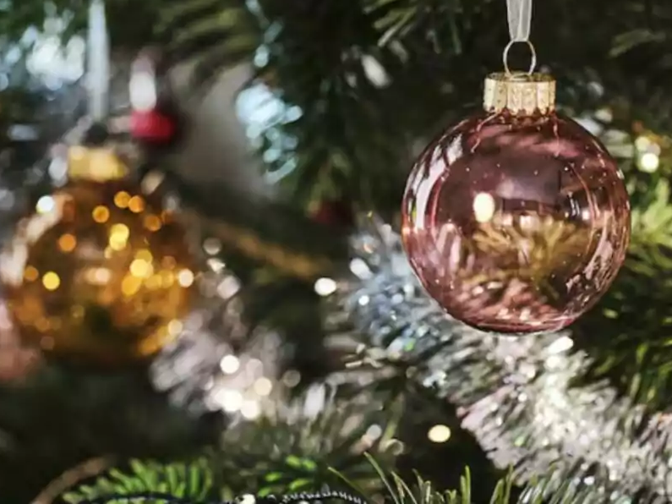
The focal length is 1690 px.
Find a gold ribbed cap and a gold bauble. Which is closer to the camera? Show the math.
Gold ribbed cap: at (519, 92), depth ≈ 42.1 cm
Gold bauble: at (98, 269), depth ≈ 62.6 cm
Compare the depths: 42.1 < 62.6
Closer to the camera: gold ribbed cap
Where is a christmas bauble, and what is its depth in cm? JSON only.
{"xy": [516, 214], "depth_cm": 41.2}
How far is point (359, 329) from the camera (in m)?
0.529
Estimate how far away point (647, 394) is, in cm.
46.3
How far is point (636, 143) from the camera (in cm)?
56.3
